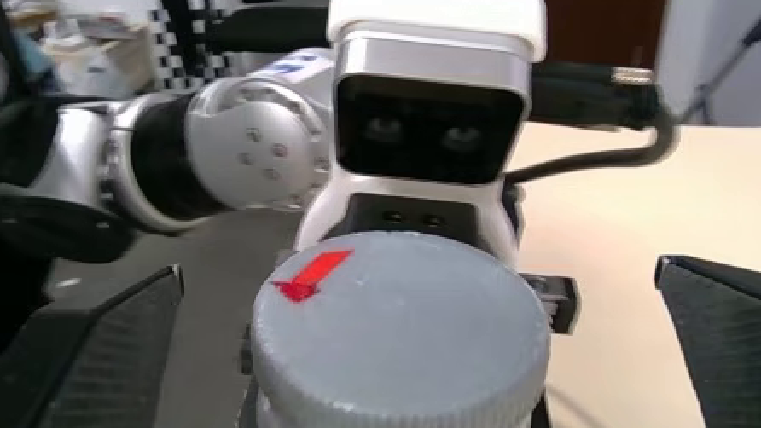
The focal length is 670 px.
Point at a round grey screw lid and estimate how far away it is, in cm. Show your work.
Position in the image: (403, 343)
Edge pixels: (253, 345), (548, 345)
Apparent size = 548 − 253 = 295 px
Physical size ≈ 3.9 cm
Depth = focal length × physical size ÷ apparent size = 670 × 3.9 ÷ 295 = 8.9 cm
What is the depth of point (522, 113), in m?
0.144
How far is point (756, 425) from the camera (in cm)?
7.7
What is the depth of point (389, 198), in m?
0.174
